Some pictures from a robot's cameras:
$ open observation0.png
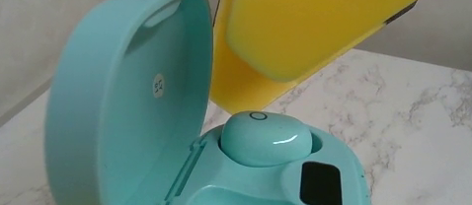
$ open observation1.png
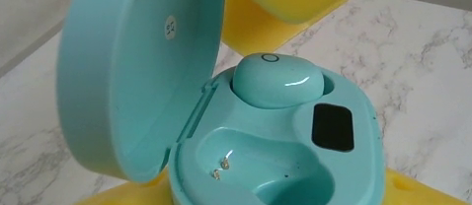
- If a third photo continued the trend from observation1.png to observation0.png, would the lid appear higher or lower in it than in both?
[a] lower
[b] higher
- a
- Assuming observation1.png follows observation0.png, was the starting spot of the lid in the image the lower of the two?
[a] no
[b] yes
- b
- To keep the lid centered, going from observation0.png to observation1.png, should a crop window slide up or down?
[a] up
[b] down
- a
